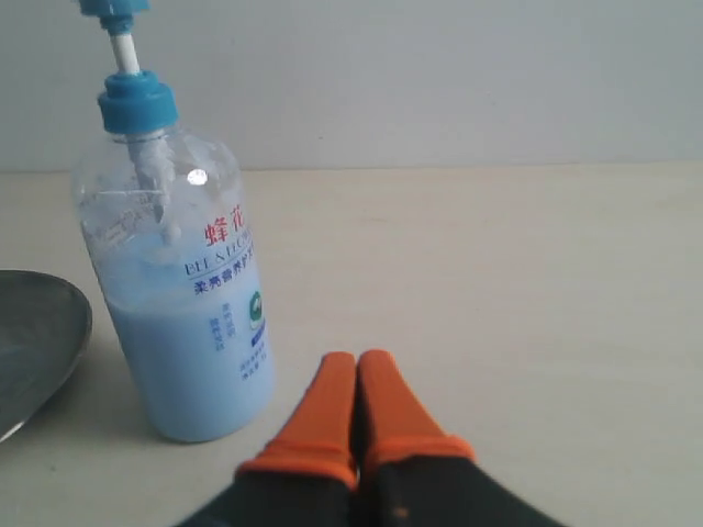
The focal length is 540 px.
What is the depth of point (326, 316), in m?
0.44
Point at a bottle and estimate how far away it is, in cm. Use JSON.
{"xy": [181, 296], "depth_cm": 28.3}
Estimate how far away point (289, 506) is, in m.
0.07
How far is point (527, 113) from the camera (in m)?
0.64
